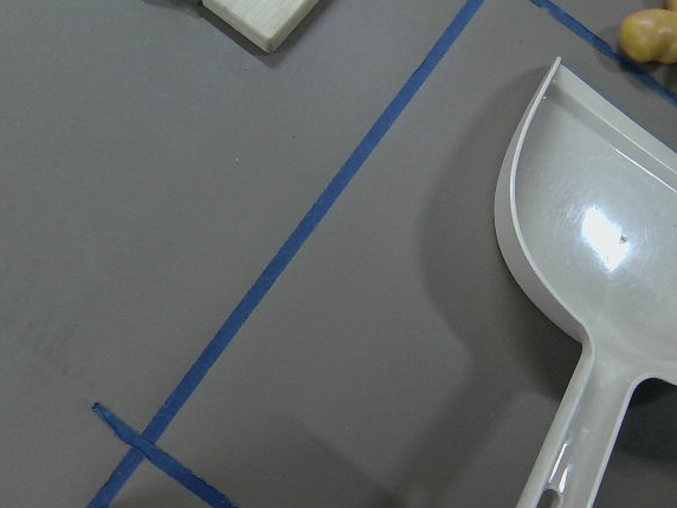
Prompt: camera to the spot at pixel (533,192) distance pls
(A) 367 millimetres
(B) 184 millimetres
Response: A

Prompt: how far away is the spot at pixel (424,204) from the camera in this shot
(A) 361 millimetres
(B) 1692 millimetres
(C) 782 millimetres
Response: A

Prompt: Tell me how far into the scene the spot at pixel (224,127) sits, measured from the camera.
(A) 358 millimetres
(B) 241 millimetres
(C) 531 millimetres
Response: A

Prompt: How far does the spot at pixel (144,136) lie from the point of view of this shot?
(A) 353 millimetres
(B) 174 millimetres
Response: A

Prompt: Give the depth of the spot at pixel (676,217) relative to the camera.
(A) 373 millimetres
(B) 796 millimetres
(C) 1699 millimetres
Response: A

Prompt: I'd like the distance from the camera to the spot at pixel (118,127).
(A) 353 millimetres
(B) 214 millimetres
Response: A

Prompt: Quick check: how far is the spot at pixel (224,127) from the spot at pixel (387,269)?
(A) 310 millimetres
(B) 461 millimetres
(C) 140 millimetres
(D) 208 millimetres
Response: C

